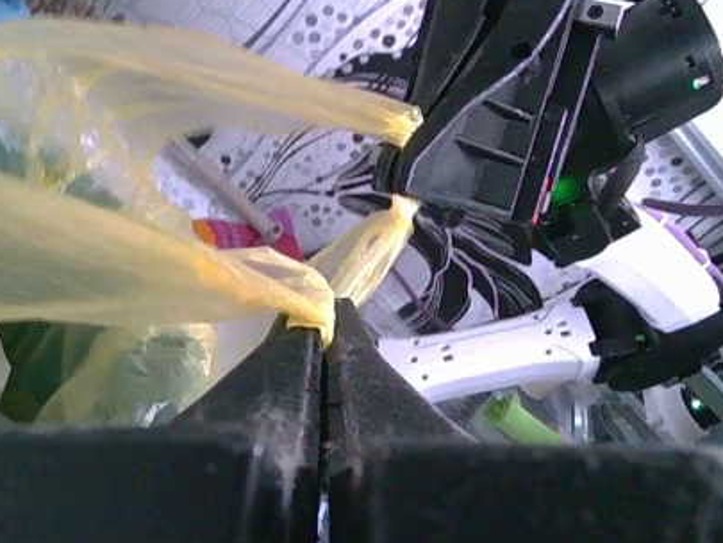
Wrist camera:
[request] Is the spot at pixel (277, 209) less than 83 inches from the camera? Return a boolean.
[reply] True
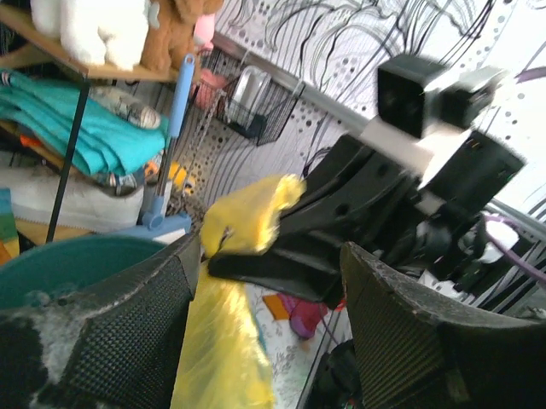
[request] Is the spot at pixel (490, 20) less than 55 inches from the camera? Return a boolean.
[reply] True
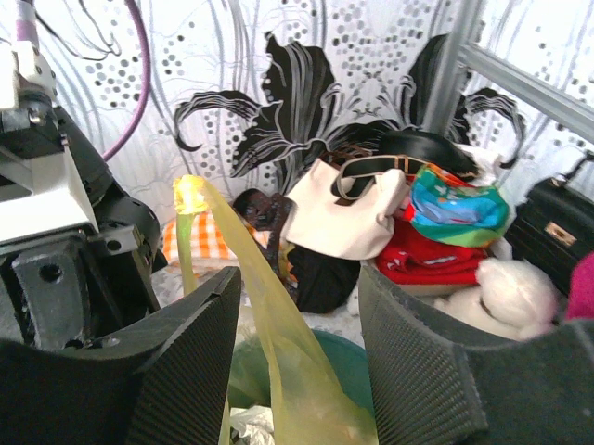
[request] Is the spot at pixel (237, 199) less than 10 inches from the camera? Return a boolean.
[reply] False
